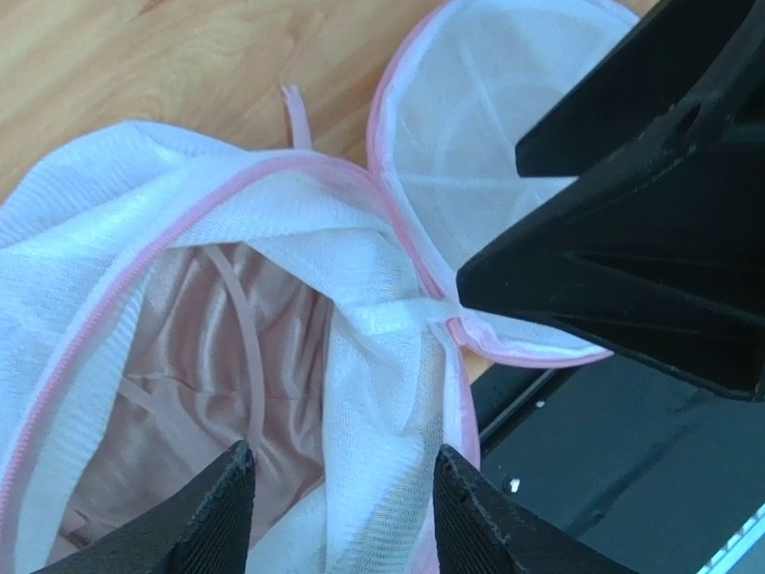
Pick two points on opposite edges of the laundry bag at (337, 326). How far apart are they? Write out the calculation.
Physical size ≈ 16.1 cm
Opposite edges: (84, 136), (476, 431)
Size in the image = √((476 - 84)² + (431 - 136)²) = 491 px
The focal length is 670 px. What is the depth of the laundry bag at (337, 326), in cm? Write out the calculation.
Depth = focal length · physical size / size in the image = 670 · 16.1 / 491 = 22.0 cm
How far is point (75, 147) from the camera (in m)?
0.207
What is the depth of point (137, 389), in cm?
23.8
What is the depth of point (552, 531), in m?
0.097
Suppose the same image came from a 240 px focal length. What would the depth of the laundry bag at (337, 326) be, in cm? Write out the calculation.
Depth = focal length · physical size / size in the image = 240 · 16.1 / 491 = 7.9 cm
